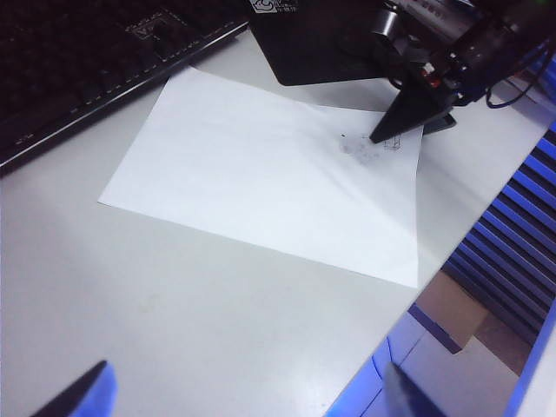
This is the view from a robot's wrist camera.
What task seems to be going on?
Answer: Possibly handling or marking a white sheet
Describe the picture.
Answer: A white sheet of paper lies on a pale table beside a black keyboard, with a dark mechanical gripper touching its upper right part and a brown box on the floor below.
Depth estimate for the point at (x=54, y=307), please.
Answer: approx. 0.288 m
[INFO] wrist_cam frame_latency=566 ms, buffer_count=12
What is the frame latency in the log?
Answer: The frame latency is 566 ms.
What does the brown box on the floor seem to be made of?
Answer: Cardboard
